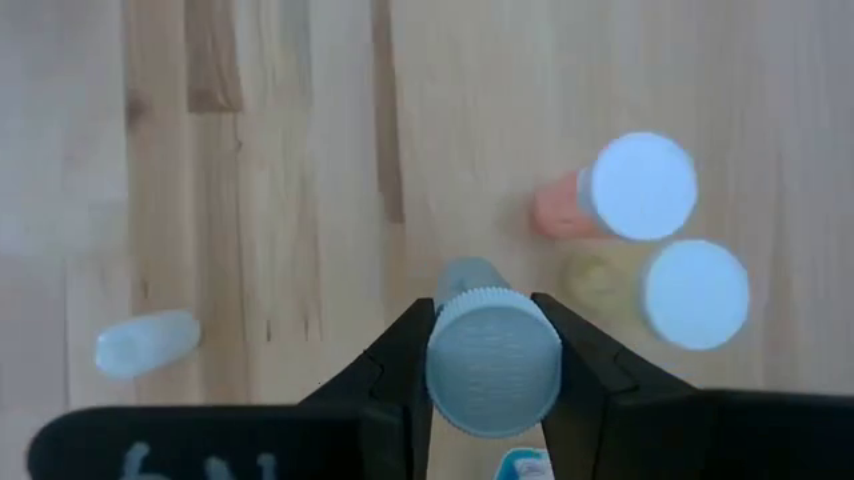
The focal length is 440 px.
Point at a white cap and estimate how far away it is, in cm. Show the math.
Pixel: (695, 279)
Edge pixels: (695, 240), (695, 350)
Apparent span = 350 - 240 = 110 px
Real span: about 2.7 cm
Distance = focal length * real span / apparent span = 440 * 2.7 / 110 = 10.8 cm
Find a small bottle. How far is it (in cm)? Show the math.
Pixel: (627, 199)
Edge pixels: (614, 140), (614, 235)
Apparent span = 235 - 140 = 95 px
Real span: about 2.3 cm
Distance = focal length * real span / apparent span = 440 * 2.3 / 95 = 10.7 cm
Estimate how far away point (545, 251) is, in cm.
16.6
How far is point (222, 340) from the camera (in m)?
0.302
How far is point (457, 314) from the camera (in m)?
0.080
